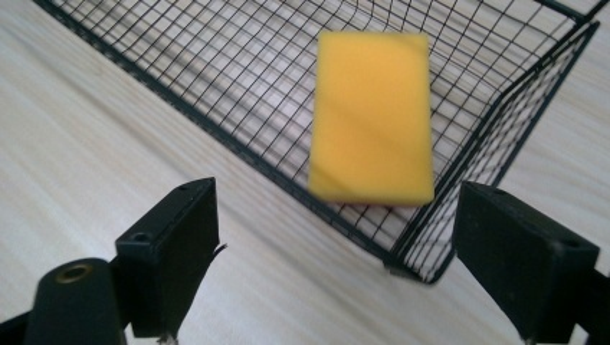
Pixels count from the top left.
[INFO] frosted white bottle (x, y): frosted white bottle not visible
[INFO] direct distance the surface at [299, 289]–the surface at [328, 178]: 75 mm
[INFO] pixel of the yellow sponge: [373, 114]
